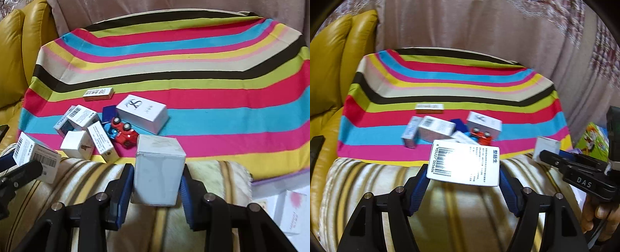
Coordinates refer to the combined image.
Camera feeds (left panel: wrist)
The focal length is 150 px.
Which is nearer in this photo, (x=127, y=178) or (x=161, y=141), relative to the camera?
(x=127, y=178)

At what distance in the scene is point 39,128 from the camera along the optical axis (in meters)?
0.338

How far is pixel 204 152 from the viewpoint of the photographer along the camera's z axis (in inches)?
8.78

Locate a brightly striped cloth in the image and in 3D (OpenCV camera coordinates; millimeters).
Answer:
[229, 91], at (165, -76, 307)

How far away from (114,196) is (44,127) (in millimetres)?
378

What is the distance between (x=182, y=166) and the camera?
0.098 m

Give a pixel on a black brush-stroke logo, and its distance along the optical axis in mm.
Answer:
(134, 103), 269 mm

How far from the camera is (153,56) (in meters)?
0.488

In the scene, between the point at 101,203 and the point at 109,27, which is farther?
the point at 109,27

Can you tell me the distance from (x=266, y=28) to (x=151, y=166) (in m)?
0.600

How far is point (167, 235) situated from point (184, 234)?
0.013m

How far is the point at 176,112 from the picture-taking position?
11.39 inches

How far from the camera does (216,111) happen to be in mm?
275

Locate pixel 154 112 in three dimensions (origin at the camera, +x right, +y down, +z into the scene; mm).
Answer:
(0, -21, 245)

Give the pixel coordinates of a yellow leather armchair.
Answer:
(3, 59)

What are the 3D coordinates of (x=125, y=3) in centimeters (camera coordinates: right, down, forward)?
(-12.5, -51.8, 49.1)

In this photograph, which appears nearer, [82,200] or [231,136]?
[82,200]

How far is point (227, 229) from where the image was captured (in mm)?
49

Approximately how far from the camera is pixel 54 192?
0.457ft

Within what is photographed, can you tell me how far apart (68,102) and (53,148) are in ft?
0.524
